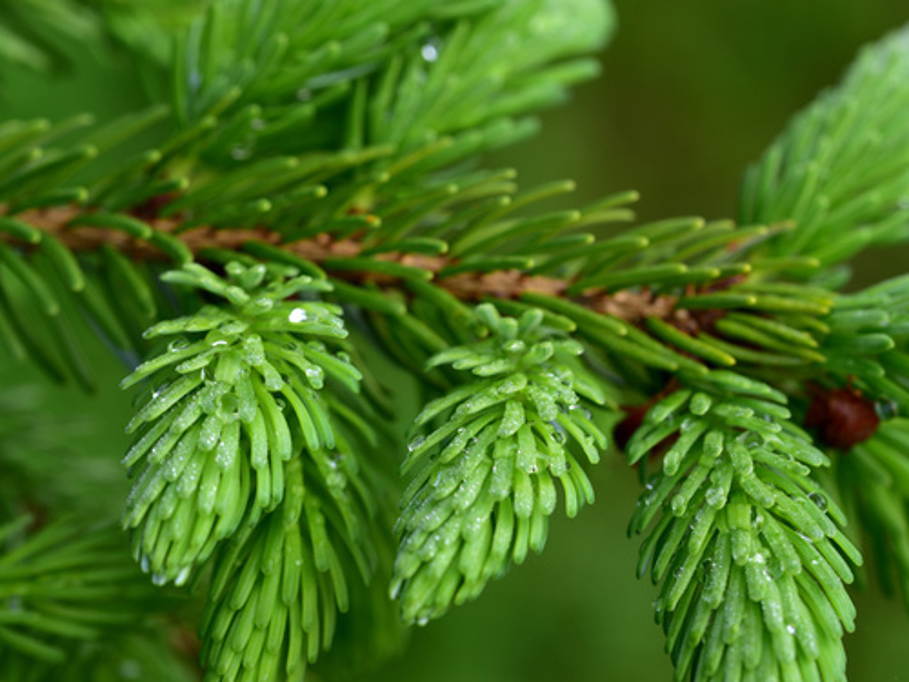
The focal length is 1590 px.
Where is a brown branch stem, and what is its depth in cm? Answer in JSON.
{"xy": [349, 250], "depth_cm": 17.4}
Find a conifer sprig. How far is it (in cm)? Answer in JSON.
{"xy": [744, 573], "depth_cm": 15.0}
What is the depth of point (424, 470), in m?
0.149
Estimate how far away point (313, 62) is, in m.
0.174
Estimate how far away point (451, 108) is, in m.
0.183
